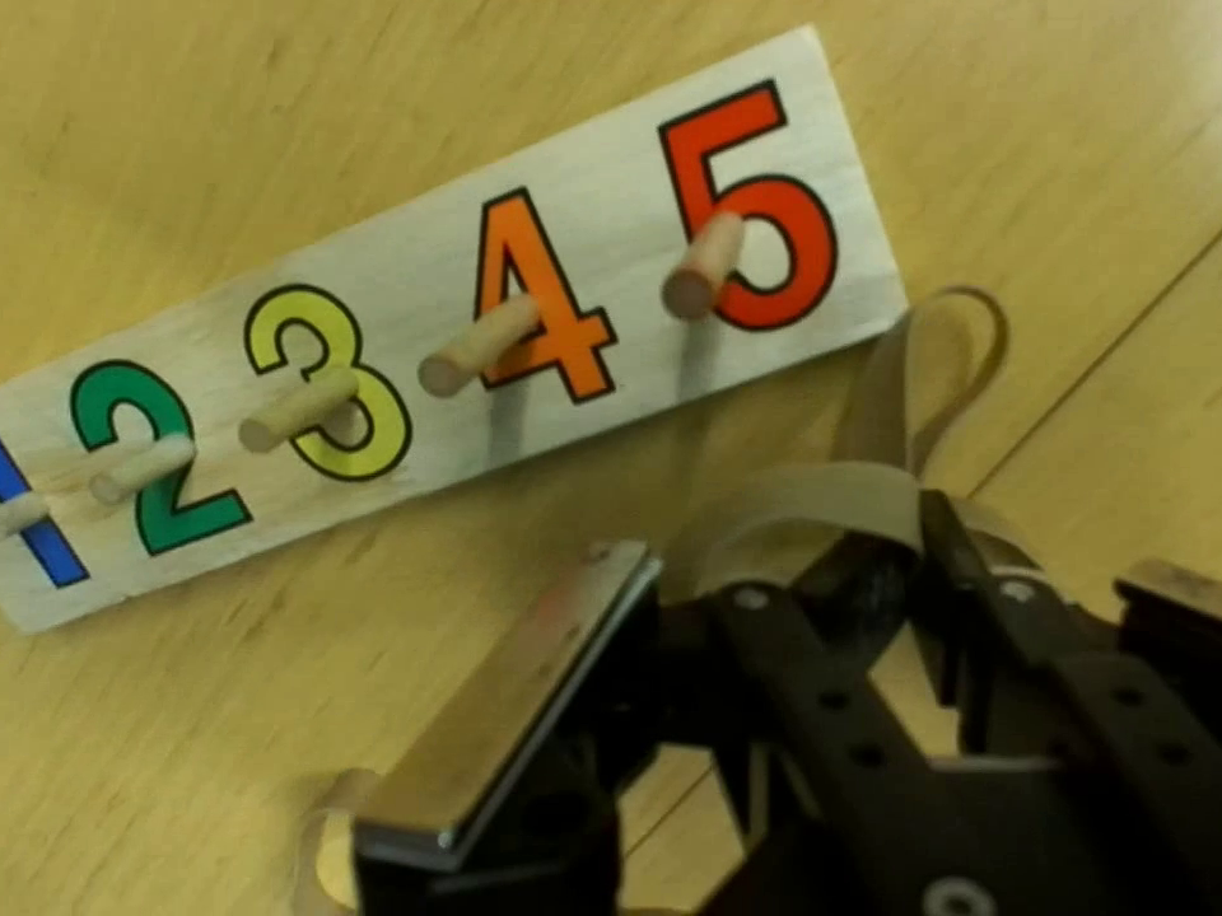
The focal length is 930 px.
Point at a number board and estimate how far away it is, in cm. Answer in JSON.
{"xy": [564, 227], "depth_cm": 17.0}
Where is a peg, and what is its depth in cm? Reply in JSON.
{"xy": [507, 322], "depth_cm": 16.4}
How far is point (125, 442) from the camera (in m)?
0.20
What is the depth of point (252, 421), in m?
0.17
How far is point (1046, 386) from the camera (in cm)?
18.0
